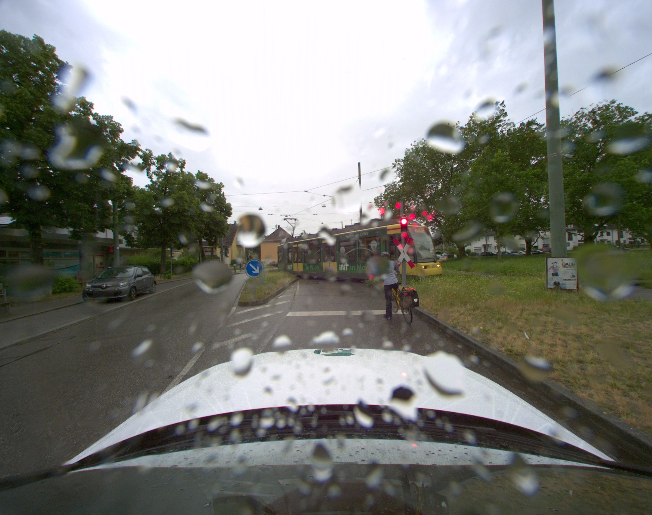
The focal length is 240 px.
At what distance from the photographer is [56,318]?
300 inches

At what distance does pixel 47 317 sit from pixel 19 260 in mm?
16478

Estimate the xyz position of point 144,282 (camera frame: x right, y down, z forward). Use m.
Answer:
(-9.35, 1.33, 12.28)

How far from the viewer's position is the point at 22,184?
12.1 metres

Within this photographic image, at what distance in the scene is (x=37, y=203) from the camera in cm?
1261

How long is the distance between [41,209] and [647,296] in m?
24.2

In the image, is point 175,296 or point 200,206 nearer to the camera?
point 175,296

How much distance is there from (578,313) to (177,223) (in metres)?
26.3

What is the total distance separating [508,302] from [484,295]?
22.3 inches

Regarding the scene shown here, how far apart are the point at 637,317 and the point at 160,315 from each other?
37.9 feet

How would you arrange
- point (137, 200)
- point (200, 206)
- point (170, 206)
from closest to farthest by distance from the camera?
1. point (137, 200)
2. point (170, 206)
3. point (200, 206)

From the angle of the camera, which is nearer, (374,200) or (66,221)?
(374,200)

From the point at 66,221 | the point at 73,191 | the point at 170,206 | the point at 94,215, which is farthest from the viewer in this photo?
the point at 170,206

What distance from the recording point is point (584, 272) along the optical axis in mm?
11285

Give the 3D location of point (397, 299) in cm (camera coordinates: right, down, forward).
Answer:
(169, 107, 618)

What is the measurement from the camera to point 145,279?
40.1ft

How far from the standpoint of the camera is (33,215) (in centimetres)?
1247

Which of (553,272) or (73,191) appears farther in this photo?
(73,191)

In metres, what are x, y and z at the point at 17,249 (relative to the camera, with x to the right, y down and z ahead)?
(-21.19, -0.45, 16.54)

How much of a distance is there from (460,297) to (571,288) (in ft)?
9.71

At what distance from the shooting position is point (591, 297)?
5920 millimetres

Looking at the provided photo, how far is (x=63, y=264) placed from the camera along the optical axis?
63.9 ft

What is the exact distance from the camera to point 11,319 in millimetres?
7589
